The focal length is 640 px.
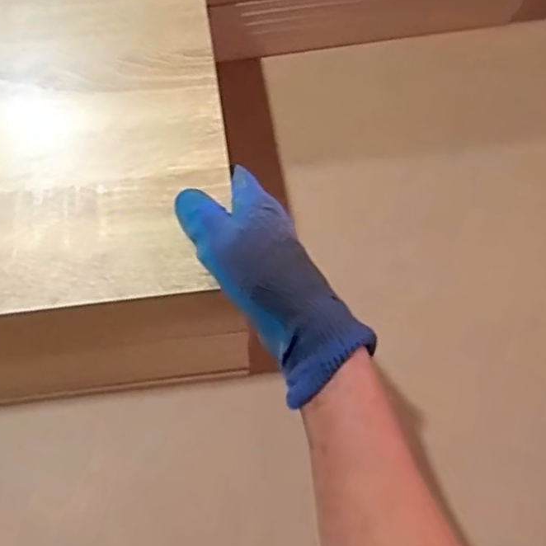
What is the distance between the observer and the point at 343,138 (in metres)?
0.707

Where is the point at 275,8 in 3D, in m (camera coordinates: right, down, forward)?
(0.003, -0.301, 0.688)

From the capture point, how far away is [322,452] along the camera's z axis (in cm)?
37.8

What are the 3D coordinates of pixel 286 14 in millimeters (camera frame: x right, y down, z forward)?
(15, -298, 701)

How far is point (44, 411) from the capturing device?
1.955ft

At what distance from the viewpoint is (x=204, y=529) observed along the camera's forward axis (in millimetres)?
562

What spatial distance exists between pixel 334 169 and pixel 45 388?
0.365 m

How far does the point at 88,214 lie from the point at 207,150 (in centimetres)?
9.5

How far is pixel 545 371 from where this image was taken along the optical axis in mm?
642

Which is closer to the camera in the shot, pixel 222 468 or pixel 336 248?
pixel 222 468

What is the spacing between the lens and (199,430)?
1.926ft

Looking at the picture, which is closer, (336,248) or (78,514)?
(78,514)

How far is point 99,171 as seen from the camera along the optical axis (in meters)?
0.443

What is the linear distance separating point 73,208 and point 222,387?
0.243 meters

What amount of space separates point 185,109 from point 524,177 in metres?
0.420

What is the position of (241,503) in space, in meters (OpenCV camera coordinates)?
(-0.030, 0.190, 0.570)

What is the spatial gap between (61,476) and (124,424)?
6.8 centimetres

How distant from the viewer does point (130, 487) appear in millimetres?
569

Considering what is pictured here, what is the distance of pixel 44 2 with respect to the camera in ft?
1.653

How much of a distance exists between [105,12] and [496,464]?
51.7 cm
